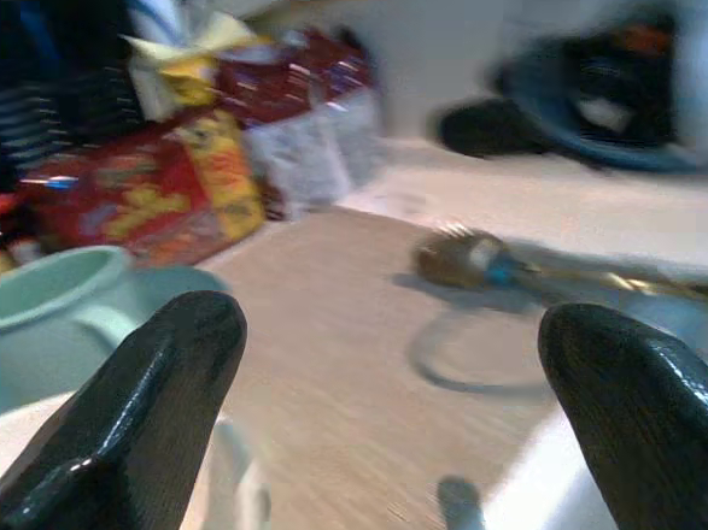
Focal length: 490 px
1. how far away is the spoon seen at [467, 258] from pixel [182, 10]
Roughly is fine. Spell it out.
Twenty-one inches
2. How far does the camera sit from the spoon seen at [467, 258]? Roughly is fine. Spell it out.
Twelve inches
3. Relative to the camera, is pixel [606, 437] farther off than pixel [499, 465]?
No
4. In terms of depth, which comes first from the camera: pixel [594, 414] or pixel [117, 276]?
Pixel [594, 414]
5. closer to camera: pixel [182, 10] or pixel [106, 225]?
Pixel [106, 225]
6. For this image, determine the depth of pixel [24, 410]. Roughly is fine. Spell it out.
Seven inches
